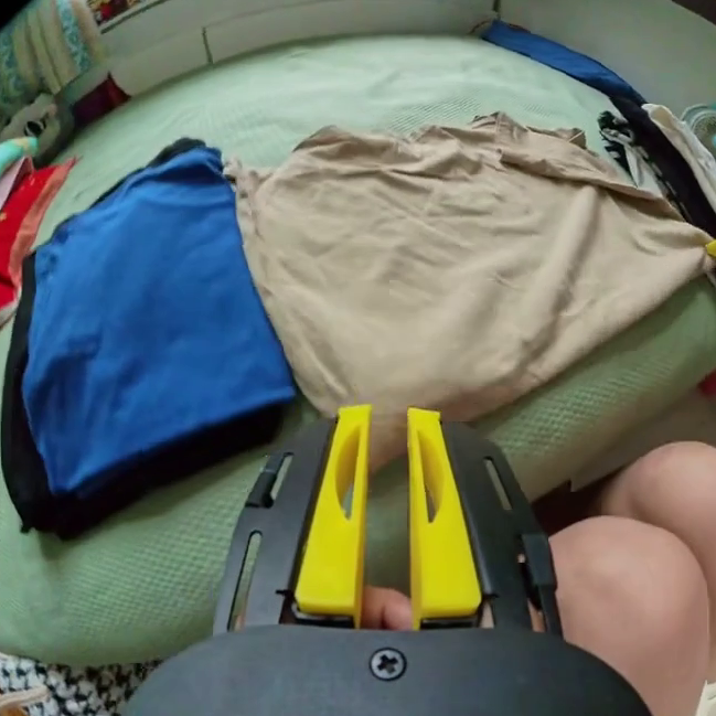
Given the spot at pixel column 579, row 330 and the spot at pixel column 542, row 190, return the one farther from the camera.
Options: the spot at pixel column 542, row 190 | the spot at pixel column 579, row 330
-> the spot at pixel column 542, row 190
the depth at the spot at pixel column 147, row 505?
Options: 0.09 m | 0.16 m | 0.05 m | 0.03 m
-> 0.16 m
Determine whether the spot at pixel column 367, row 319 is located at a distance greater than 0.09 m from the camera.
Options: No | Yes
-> Yes
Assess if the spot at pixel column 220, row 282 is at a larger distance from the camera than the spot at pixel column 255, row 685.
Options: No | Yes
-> Yes
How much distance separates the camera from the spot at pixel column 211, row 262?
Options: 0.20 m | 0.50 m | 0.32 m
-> 0.20 m
